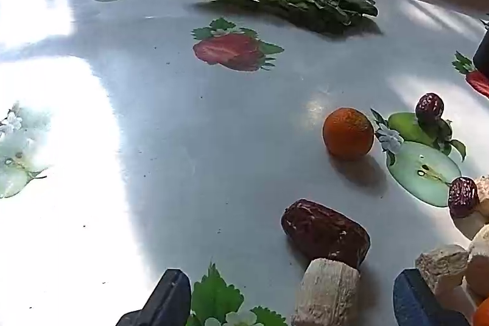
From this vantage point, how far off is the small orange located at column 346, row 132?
21.7 centimeters
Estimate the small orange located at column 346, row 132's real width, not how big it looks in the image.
3.1 centimeters
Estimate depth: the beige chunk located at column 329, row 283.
14.8 centimeters
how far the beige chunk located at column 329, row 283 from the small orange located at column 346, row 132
9.9 centimeters
